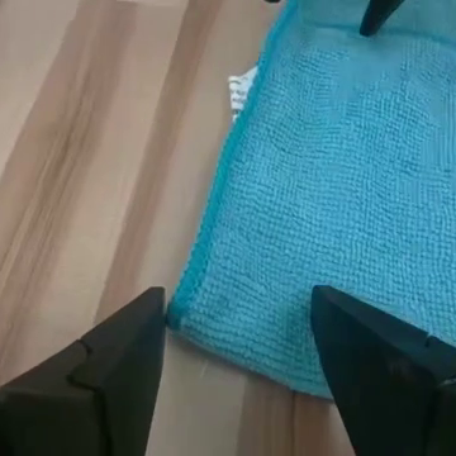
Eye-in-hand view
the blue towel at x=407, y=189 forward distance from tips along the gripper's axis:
0.028 m
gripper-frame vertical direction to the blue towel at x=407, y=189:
up
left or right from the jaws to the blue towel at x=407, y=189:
right
